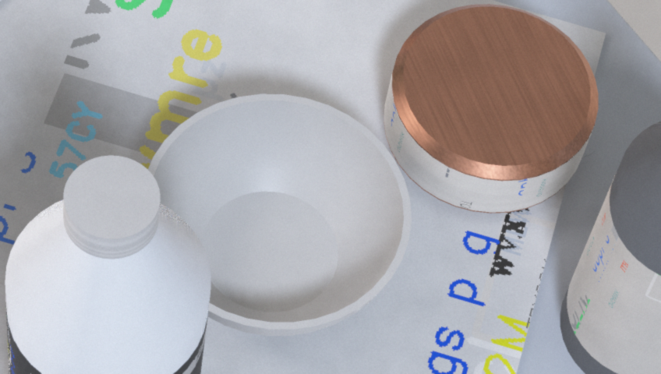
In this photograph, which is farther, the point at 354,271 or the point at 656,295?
the point at 354,271

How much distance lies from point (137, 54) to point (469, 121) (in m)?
0.146

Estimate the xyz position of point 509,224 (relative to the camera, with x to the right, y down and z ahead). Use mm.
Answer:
(73, 15, 913)

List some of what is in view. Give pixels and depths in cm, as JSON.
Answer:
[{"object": "bowl", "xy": [286, 210], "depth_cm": 90.0}, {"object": "can", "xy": [489, 108], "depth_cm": 89.8}]

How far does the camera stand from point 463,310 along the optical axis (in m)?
0.890

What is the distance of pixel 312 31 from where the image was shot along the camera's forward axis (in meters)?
0.951

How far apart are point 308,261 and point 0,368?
0.422 ft

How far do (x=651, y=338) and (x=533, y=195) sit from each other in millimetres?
93

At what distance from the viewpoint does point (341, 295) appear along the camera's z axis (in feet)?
2.869

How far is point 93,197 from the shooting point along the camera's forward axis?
0.692m

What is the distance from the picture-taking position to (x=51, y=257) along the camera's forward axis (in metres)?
0.714

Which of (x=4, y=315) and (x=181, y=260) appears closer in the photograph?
(x=181, y=260)

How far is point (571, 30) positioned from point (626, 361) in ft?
0.565

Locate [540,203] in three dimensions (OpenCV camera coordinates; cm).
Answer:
(8.7, 0.7, 91.9)

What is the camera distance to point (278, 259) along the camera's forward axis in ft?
2.915

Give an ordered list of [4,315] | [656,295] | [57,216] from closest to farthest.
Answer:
[57,216], [656,295], [4,315]

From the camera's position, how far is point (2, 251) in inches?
34.73

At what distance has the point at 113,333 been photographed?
71.6 centimetres
